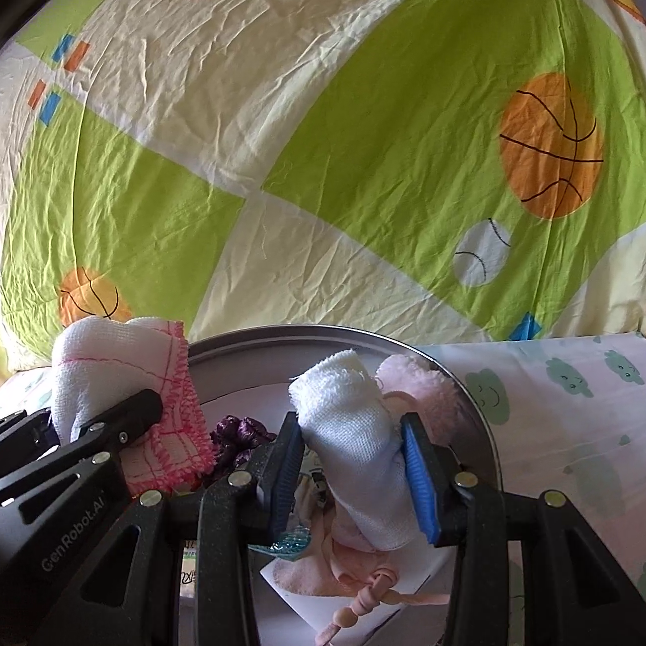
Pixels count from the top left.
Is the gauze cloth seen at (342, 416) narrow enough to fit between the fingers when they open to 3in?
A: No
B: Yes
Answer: B
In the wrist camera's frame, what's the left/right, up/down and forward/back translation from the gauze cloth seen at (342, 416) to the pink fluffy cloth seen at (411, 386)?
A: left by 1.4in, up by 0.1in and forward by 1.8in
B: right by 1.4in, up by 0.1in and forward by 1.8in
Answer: B
